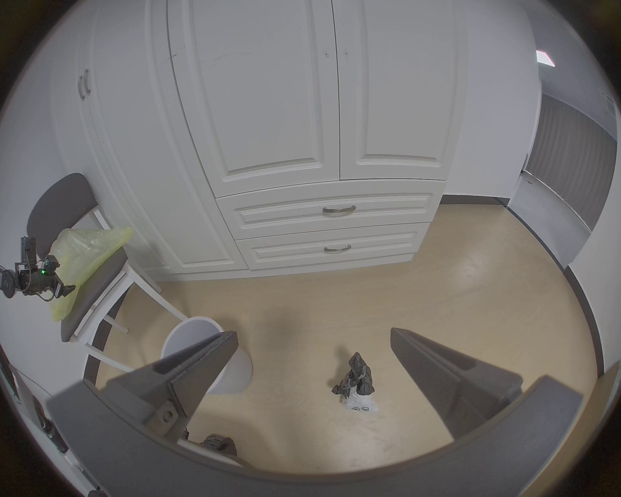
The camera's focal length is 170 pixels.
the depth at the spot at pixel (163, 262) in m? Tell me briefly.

Depth: 0.681 metres.

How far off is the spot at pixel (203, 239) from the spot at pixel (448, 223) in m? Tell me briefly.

Approximately 1.461 metres.

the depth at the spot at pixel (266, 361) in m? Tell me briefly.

That's 0.523 metres.

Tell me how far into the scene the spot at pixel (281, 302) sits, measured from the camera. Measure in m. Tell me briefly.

Its depth is about 0.698 metres.

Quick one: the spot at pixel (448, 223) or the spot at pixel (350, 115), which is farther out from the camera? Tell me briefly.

My answer is the spot at pixel (448, 223).

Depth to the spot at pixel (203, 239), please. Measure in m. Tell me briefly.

Depth: 0.597 metres.

